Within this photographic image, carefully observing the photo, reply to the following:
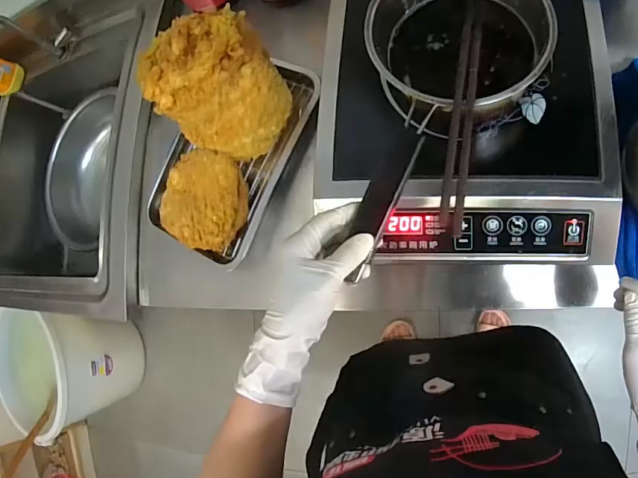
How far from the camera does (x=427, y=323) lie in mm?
1308

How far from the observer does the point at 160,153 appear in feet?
2.58

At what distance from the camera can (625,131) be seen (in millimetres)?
488

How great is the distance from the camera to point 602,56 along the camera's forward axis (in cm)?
43.6

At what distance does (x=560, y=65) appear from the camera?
532 mm

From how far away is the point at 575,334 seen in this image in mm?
1113

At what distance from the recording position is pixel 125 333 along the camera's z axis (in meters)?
1.67

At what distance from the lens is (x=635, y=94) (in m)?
0.49

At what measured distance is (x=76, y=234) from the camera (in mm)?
1140

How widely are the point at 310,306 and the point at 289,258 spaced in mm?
43

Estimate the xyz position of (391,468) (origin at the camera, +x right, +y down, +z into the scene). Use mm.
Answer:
(42, 153, 276)

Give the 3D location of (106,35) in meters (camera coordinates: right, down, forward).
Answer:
(-0.469, -0.417, 0.822)

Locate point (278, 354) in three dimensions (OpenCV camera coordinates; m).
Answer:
(-0.035, 0.091, 0.362)
